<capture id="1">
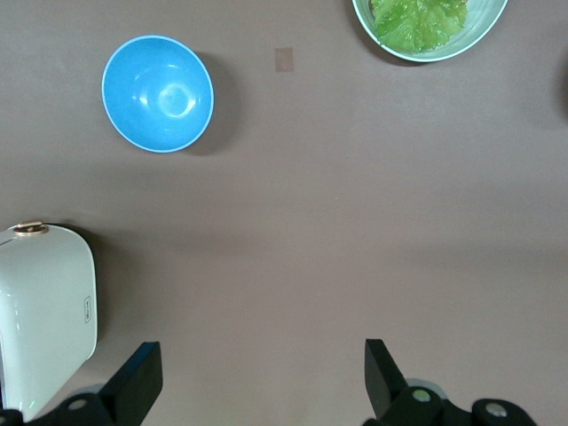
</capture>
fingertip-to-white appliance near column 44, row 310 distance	38.0 centimeters
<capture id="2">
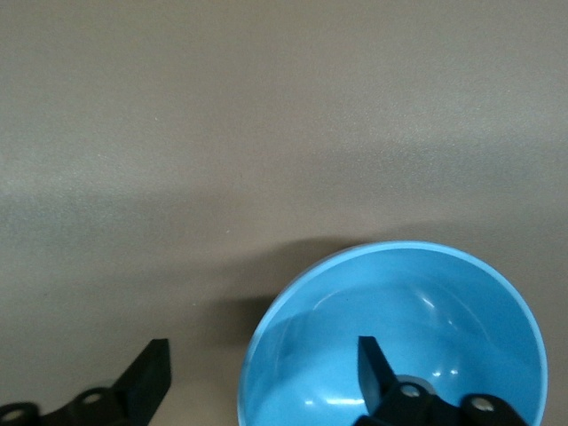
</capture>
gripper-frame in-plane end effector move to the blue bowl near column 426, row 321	right: 8.8 centimeters, then up: 0.2 centimeters
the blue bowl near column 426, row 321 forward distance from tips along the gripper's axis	2.8 centimeters
